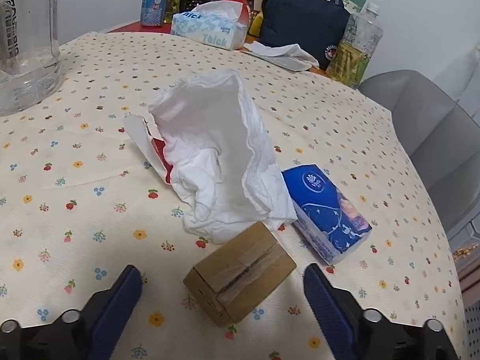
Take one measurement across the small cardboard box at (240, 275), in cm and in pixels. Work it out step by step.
Physical size ≈ 3.1 cm
Edge pixels: (219, 247), (261, 301)
Size in pixels = sqrt((261 - 219)^2 + (301 - 247)^2) = 68 px
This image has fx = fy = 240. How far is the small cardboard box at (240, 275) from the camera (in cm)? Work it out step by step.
Depth = focal length * physical size / size in pixels = 240 * 3.1 / 68 = 10.9 cm
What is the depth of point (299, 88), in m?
0.35
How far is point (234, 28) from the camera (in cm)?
36.7
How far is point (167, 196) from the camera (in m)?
0.16
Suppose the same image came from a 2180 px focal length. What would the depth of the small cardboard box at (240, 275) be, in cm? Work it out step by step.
Depth = focal length * physical size / size in pixels = 2180 * 3.1 / 68 = 99.4 cm
